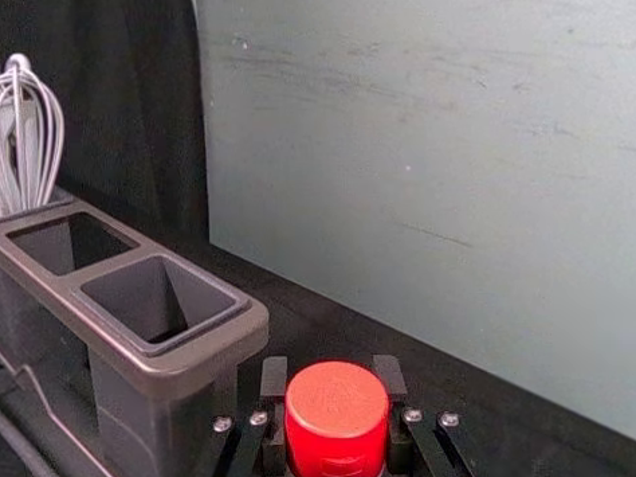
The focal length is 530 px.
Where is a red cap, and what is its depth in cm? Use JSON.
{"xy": [338, 405], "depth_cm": 13.2}
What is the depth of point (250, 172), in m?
0.969
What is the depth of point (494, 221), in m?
0.701
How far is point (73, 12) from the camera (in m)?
0.866
